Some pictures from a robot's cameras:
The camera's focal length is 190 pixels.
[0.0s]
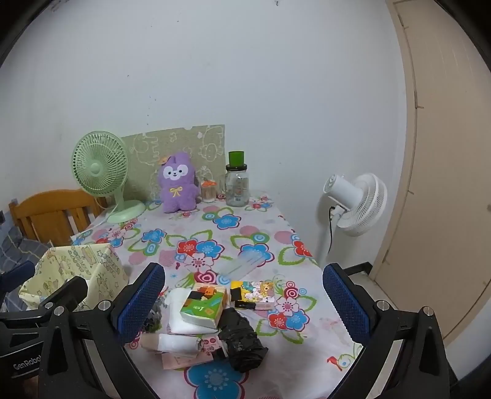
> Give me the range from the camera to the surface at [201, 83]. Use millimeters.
578 millimetres.
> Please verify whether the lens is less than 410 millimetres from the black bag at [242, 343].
Yes.
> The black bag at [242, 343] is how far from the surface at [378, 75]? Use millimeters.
1208 millimetres.
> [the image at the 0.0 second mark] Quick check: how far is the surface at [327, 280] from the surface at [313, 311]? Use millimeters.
225 millimetres.
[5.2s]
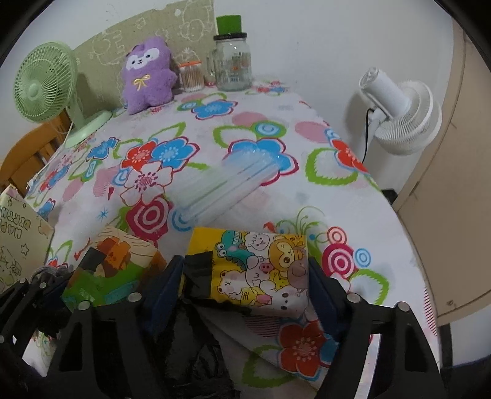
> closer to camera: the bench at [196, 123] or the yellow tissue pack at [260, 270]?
The yellow tissue pack.
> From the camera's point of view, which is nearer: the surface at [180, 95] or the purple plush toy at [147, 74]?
The purple plush toy at [147, 74].
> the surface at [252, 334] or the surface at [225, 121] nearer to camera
The surface at [252, 334].
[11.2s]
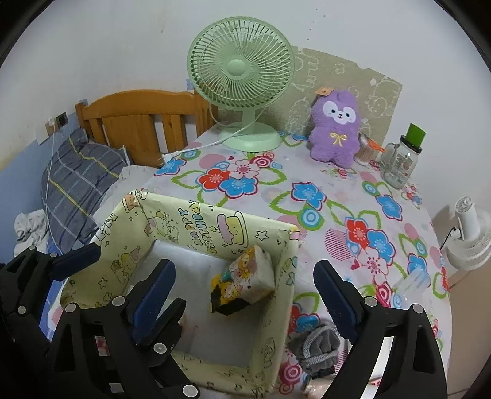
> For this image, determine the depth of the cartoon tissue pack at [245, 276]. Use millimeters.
165 millimetres.
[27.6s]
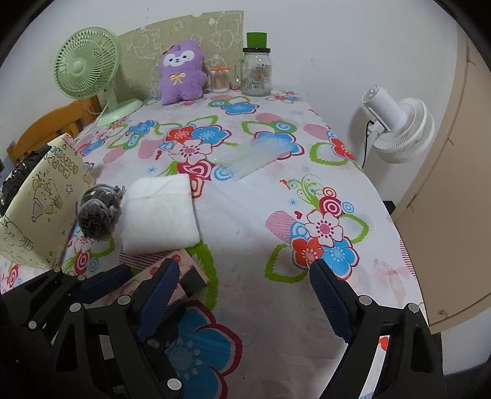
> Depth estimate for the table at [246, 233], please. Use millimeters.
169 millimetres.
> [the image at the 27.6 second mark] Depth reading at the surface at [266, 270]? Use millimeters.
147 millimetres.
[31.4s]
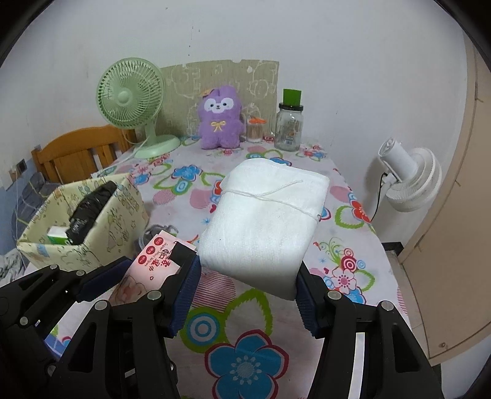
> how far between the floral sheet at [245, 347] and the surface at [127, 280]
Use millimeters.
136 millimetres.
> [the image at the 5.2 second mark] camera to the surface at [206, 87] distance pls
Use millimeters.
405 millimetres.
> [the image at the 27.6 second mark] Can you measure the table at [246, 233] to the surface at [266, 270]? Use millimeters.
39 millimetres.
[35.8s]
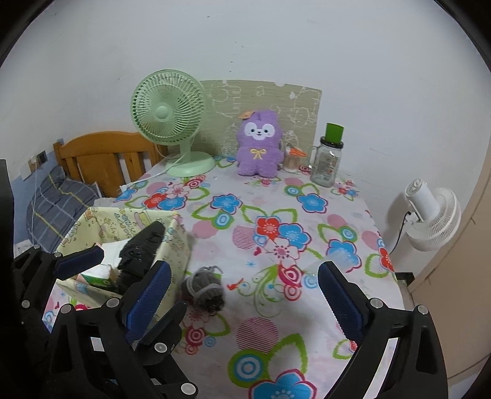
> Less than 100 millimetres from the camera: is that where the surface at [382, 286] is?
No.
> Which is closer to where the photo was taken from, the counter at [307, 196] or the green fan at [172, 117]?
The green fan.
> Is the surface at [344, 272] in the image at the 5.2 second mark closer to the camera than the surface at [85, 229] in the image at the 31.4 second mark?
Yes.
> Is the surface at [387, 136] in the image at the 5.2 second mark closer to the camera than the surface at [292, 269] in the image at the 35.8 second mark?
No.
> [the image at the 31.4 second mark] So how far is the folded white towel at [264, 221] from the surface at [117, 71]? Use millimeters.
544 millimetres.
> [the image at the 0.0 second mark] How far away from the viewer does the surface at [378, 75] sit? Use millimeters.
613 millimetres.
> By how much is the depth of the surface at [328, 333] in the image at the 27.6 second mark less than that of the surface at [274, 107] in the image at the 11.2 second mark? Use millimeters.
412 millimetres.
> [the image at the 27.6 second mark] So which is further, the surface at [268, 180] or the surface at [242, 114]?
The surface at [242, 114].
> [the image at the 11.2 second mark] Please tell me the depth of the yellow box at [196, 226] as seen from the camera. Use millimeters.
204 millimetres.
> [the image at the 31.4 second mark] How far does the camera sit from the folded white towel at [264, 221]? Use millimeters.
112 millimetres.
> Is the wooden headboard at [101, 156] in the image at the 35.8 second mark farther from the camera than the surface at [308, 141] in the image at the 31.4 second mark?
Yes.
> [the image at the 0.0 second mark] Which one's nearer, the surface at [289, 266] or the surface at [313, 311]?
The surface at [313, 311].
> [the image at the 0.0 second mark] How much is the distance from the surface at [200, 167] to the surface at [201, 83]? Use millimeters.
337 millimetres.
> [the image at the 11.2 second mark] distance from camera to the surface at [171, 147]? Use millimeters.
712 millimetres.
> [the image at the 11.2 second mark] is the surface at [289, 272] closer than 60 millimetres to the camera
No.
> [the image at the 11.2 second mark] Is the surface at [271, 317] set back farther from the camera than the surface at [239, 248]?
No.
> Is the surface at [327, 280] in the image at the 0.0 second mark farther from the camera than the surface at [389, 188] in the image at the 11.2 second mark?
No.
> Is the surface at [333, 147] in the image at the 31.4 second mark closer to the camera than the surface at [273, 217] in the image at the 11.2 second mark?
No.
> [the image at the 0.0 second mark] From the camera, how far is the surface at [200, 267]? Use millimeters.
382 millimetres.
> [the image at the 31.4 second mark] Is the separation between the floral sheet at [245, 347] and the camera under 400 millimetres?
Yes.
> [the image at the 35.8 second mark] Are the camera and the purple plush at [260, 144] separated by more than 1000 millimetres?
No.
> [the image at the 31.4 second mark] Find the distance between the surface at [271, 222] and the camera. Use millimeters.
111 millimetres.
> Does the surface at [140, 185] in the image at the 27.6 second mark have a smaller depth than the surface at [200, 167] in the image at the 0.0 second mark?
Yes.
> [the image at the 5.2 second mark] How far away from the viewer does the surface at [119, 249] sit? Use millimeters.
102 millimetres.
